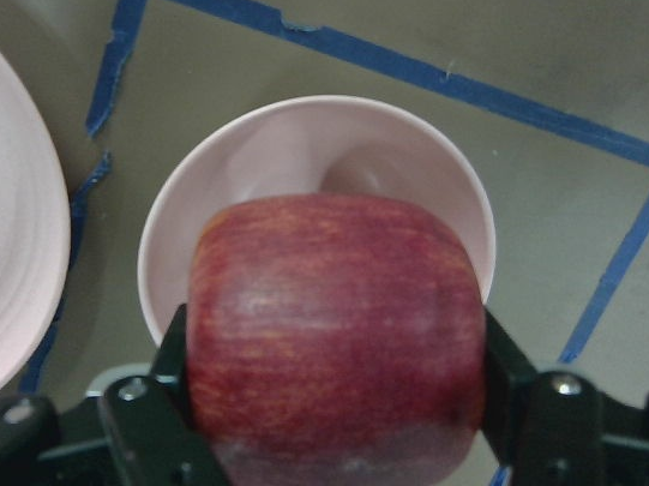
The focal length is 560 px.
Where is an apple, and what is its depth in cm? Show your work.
Pixel: (336, 312)
Endpoints: (187, 339), (484, 339)
Size in the image = 484 − 187 = 297 px
Real size ≈ 6.5 cm
Depth = focal length × real size / size in the image = 560 × 6.5 / 297 = 12.3 cm
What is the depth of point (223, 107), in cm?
22.2
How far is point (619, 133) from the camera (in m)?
0.24
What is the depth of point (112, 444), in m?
0.08
